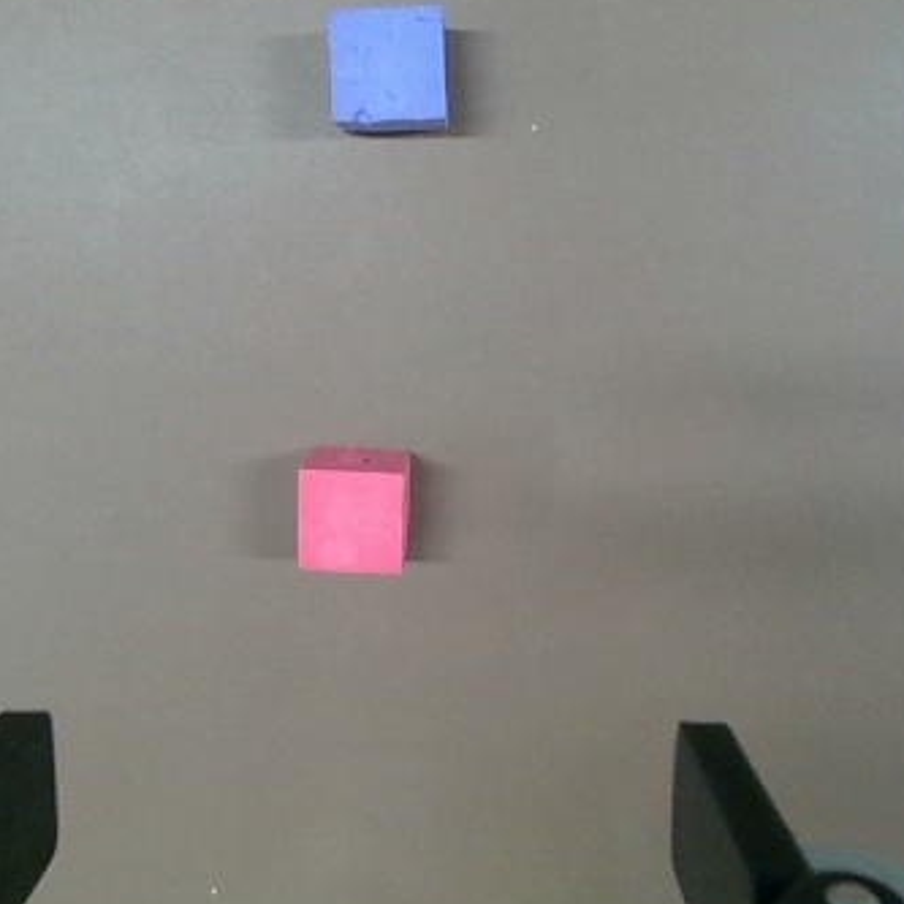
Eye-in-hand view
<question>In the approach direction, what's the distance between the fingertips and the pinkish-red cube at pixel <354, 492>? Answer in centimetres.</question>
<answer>About 42.4 cm.</answer>
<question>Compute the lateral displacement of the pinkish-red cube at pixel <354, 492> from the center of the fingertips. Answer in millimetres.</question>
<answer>Left 34 mm.</answer>
